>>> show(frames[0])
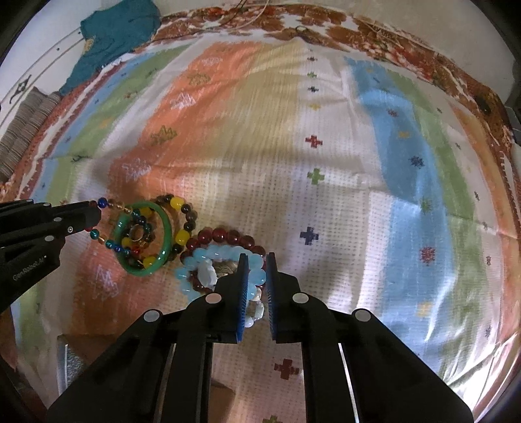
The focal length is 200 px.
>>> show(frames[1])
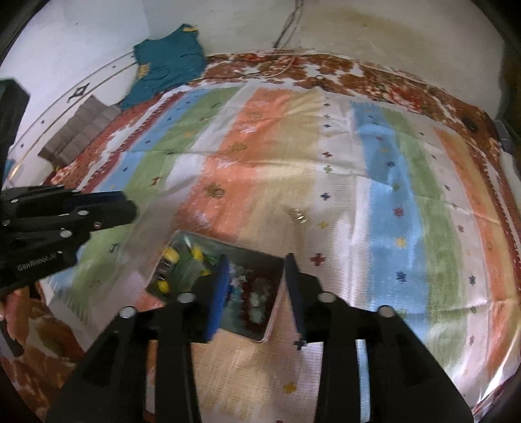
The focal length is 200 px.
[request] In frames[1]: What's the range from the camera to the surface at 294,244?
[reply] 28.1 centimetres
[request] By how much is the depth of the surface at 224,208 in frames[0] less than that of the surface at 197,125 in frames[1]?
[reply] 29.4 centimetres
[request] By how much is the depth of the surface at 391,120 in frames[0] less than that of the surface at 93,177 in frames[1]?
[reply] 17.0 centimetres
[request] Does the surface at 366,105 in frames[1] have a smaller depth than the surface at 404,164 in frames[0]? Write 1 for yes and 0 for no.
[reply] 0
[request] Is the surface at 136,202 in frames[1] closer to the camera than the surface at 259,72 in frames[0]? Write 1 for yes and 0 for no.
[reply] 0
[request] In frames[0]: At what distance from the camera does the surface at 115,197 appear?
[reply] 18.8 centimetres
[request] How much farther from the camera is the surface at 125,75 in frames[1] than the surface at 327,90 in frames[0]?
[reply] 45.7 centimetres
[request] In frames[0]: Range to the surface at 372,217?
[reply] 16.6 centimetres
